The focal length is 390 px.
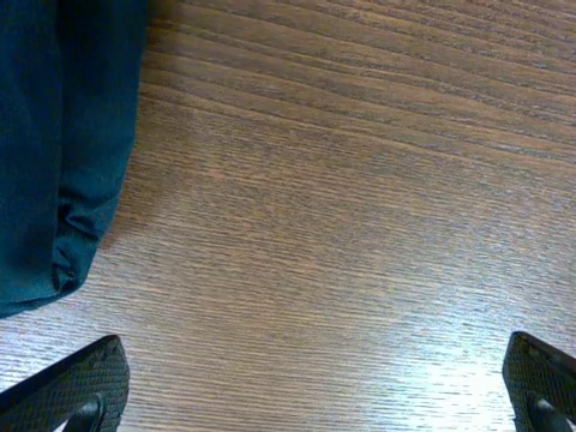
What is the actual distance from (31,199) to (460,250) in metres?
0.15

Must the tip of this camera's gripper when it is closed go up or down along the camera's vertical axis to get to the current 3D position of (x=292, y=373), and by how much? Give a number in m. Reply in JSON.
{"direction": "down", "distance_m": 0.036}

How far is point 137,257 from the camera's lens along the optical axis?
0.539 feet

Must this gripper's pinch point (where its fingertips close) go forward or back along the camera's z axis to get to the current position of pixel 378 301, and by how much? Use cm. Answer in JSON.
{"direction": "forward", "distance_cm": 7.0}

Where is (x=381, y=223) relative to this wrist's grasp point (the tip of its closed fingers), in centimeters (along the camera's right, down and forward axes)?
(3.1, -3.1, 6.3)

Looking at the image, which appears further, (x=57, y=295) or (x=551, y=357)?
(x=57, y=295)

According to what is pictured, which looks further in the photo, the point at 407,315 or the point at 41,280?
the point at 407,315

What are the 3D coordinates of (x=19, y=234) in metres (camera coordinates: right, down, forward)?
(-0.076, 0.005, 0.116)

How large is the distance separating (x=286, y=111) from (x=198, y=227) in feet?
0.19

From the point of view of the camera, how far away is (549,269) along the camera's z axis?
0.16m

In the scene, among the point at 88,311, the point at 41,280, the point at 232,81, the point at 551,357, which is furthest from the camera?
the point at 88,311

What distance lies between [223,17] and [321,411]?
16.9 centimetres

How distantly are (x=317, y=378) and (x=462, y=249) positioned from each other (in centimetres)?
8.5

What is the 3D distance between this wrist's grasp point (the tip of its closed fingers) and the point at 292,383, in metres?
0.09

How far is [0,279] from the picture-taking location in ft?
0.38

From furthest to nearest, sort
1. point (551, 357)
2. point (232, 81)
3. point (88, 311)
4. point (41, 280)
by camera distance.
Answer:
1. point (88, 311)
2. point (232, 81)
3. point (41, 280)
4. point (551, 357)

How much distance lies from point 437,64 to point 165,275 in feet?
0.45

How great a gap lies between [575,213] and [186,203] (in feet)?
0.53

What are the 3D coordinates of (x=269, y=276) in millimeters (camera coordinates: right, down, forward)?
(-7, 25, 164)

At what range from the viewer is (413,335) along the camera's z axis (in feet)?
0.55

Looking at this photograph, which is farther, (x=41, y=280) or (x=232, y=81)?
(x=232, y=81)

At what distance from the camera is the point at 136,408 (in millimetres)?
179

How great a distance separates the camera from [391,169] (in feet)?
0.50

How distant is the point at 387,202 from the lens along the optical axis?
156 mm

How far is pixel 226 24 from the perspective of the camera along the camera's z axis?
145 mm

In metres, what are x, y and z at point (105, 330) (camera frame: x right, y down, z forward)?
(-0.077, 0.049, 0.171)

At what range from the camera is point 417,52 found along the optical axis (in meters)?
0.14
